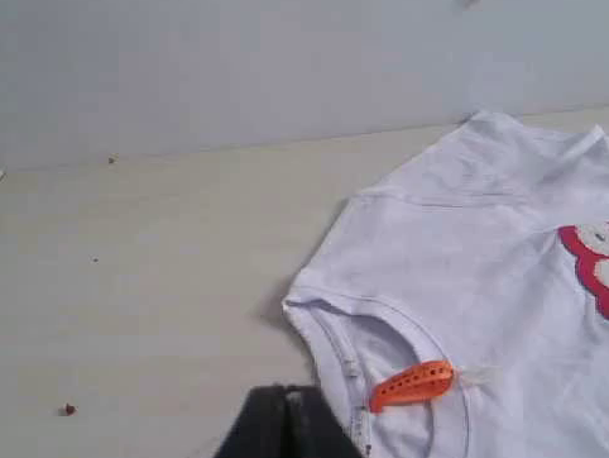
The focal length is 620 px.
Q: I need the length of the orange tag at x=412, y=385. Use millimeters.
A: My estimate is 52mm.
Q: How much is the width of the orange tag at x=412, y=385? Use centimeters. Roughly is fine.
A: I'd estimate 2cm.
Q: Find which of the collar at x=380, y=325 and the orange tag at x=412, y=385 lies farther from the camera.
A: I think the collar.
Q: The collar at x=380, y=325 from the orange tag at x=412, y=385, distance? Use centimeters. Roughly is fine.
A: 7cm
